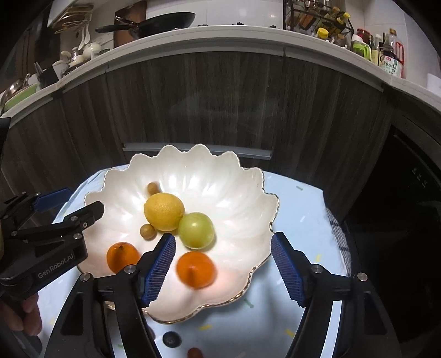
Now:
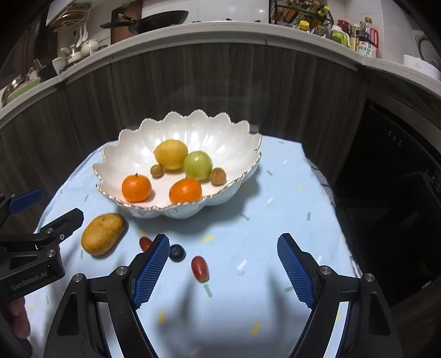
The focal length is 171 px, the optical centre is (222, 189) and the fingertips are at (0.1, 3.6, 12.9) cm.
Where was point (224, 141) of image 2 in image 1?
[229, 192]
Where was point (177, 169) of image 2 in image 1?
[171, 231]
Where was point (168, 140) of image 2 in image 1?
[160, 194]
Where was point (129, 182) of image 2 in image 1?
[115, 254]
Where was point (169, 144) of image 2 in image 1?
[162, 204]
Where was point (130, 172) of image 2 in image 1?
[117, 231]
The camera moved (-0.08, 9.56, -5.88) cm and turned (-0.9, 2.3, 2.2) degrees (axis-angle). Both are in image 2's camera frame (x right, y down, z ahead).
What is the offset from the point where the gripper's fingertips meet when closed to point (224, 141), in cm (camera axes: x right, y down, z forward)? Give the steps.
In image 1: (229, 192)
Lens distortion: small
Without the rotation = (229, 192) rotated by (0.9, -2.3, -2.2) degrees = (222, 189)
Parallax in y = 189 - 141 = 48 px
Pixels from centre = 189 - 189 = 0 px
Depth = (focal length · move down - pixels from centre · move ahead) / parallax = (171 · 9.56 - 0 · (-5.88)) / 48 = (1634.76 - 0) / 48 = 1634.76 / 48 = 34.1 cm
Right of the camera ≈ 0.3 cm
Down from the camera ≈ -9.8 cm
Offset = (right, down, depth) - fingertips = (0.3, -9.8, 34.1) - (0.1, 3.6, 12.9) = (0.2, -13.4, 21.2) cm
Would the fingertips close on that exact spot? no
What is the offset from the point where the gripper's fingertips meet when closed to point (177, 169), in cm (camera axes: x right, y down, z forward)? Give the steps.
In image 1: (171, 231)
Lens distortion: small
Without the rotation = (171, 231) rotated by (0.9, -2.3, -2.2) degrees = (165, 231)
Parallax in y = 231 - 169 = 62 px
Pixels from centre = 231 - 189 = 42 px
Depth = (focal length · move down - pixels from centre · move ahead) / parallax = (171 · 9.56 - 42 · (-5.88)) / 62 = (1634.76 - (-246.96)) / 62 = 1881.72 / 62 = 30.4 cm
Right of the camera ≈ -8.2 cm
Down from the camera ≈ -3.6 cm
Offset = (right, down, depth) - fingertips = (-8.2, -3.6, 30.4) - (0.1, 3.6, 12.9) = (-8.3, -7.2, 17.5) cm
Would the fingertips close on that exact spot? no
